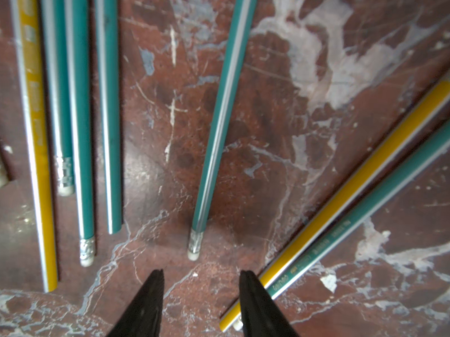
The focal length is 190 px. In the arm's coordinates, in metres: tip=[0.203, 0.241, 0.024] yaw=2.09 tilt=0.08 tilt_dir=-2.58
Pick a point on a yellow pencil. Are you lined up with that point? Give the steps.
Yellow pencil: at (47, 236)
Going straight down, the gripper lands at: (202, 252)
Offset right in the picture ≈ -0.085 m
Offset up in the picture ≈ 0.012 m
Picture right, in the arm's axes = (cos(yaw), sin(yaw)) = (cos(2.09), sin(2.09)) = (-0.496, 0.868)
Picture up, in the arm's axes = (-sin(yaw), cos(yaw)) = (-0.868, -0.496)
Move = offset right × picture right + offset up × picture up = -0.085 × (-0.496, 0.868) + 0.012 × (-0.868, -0.496) = (0.032, -0.080) m
Target = tip + move = (0.203, 0.241) + (0.032, -0.080) = (0.235, 0.161) m
Distance to move = √(0.032² + (-0.080)²) = 0.086 m
Lined up (within 0.02 m)? 0.086 ≥ 0.02, so no
